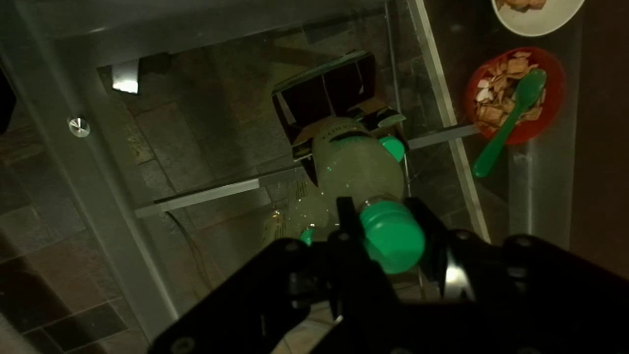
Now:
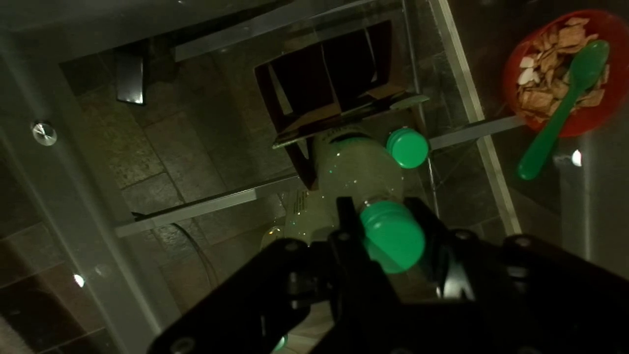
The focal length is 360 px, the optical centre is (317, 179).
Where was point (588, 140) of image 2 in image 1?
[532, 145]
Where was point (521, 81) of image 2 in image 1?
[478, 98]
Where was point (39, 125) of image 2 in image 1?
[74, 119]
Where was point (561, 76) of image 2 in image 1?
[510, 95]
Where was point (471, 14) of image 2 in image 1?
[442, 41]
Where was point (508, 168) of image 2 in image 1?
[468, 166]
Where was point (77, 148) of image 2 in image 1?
[105, 141]
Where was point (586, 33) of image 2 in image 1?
[529, 63]
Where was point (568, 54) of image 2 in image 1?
[515, 79]
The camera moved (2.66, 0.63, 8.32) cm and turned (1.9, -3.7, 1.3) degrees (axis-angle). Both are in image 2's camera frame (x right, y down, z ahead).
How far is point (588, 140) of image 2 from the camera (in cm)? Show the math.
Same point in image 1: (532, 145)
Lens distortion: small
With the camera's turn undone = (532, 145) rotated by (-1.9, 3.7, -1.3) degrees = (563, 151)
Shift in x = 563 - 588 = -25 px
Pixels from centre = 563 - 317 = 246 px
Depth = (focal length · move right - pixels from centre · move ahead) / shift = (360 · 2.66 - 246 · 8.32) / (-25) = (957.6 - 2046.72) / (-25) = -1089.12 / (-25) = 43.6 cm
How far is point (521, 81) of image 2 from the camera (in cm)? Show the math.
Same point in image 1: (478, 98)
Lens distortion: small
With the camera's turn undone = (478, 98) rotated by (-1.9, 3.7, -1.3) degrees = (504, 104)
Shift in y = 104 - 81 = 23 px
Pixels from centre = 104 - 179 = -75 px
Depth = (focal length · move down - pixels from centre · move ahead) / shift = (360 · 0.63 - (-75) · 8.32) / 23 = (226.8 - (-624)) / 23 = 850.8 / 23 = 37.0 cm
